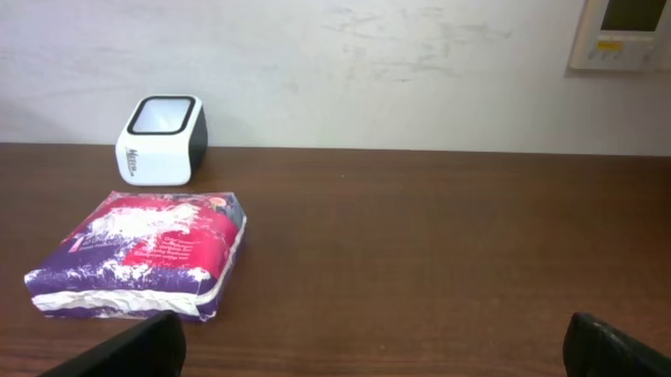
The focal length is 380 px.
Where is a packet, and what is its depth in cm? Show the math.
Location: (141, 256)
Endpoints: (53, 252), (234, 257)
Apparent span = sqrt((234 - 53)^2 + (257 - 252)^2) = 181 px
True span ≈ 13.6 cm
Distance from the camera = focal length * true span / apparent span = 380 * 13.6 / 181 = 28.6 cm
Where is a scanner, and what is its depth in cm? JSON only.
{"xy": [161, 139], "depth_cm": 47.4}
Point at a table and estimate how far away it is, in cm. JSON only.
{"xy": [467, 253], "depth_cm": 39.2}
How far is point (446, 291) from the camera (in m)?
0.343
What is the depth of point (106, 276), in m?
0.277
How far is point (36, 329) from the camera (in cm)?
29.3
